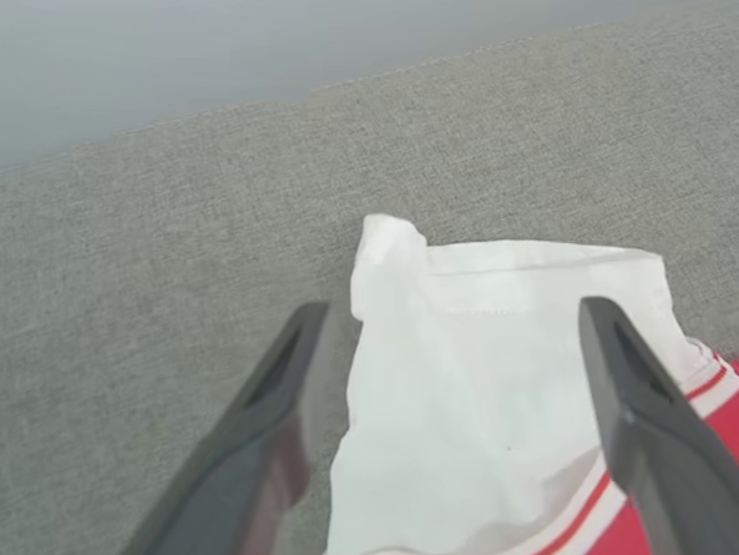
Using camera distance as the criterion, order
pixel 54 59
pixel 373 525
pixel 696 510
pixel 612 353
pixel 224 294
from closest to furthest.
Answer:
1. pixel 696 510
2. pixel 612 353
3. pixel 373 525
4. pixel 224 294
5. pixel 54 59

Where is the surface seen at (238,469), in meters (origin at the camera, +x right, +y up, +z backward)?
(-0.015, -0.023, -0.077)

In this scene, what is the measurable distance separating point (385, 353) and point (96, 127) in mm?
392

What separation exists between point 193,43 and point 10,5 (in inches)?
4.40

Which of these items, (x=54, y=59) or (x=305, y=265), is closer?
(x=305, y=265)

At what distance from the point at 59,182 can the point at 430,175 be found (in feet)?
0.506

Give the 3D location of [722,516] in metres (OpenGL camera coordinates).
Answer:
(0.038, -0.026, -0.061)

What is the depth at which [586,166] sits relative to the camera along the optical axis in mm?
275

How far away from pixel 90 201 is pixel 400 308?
0.140m

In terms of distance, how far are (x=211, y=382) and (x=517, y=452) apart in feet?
0.365

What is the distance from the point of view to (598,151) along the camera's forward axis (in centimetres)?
27.9

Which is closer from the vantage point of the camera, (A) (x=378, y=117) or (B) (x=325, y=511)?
(B) (x=325, y=511)

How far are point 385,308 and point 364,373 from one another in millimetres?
24

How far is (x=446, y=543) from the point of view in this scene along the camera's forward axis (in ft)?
0.632

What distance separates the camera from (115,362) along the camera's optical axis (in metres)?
0.235

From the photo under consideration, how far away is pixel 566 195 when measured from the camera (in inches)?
10.53

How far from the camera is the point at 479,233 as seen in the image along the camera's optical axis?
25.7 centimetres

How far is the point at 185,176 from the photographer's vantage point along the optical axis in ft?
0.894

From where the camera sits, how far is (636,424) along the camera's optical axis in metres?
0.075

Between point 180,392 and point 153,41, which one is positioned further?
point 153,41

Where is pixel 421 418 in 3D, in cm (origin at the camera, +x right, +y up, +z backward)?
(1.8, -4.7, -20.5)

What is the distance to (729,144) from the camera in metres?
0.282

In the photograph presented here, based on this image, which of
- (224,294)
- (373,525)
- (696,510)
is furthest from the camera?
(224,294)
